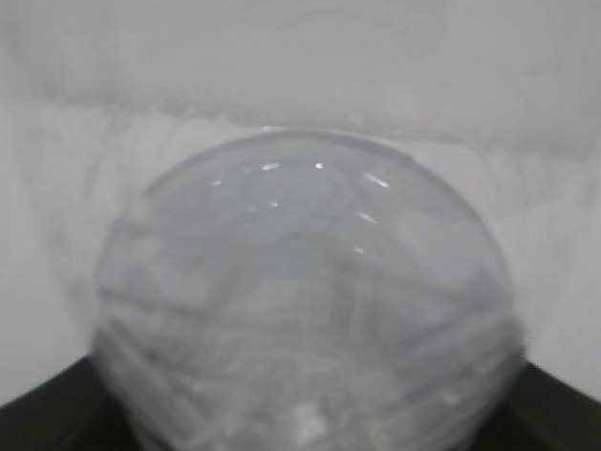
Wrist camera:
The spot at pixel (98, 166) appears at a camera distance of 12 inches.
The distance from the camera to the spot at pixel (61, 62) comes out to 14 inches.
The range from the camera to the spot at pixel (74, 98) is 15 inches.
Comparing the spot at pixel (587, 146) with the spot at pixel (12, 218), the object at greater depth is the spot at pixel (587, 146).
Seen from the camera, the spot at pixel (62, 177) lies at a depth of 12 inches.
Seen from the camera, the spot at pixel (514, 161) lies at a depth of 12 inches.
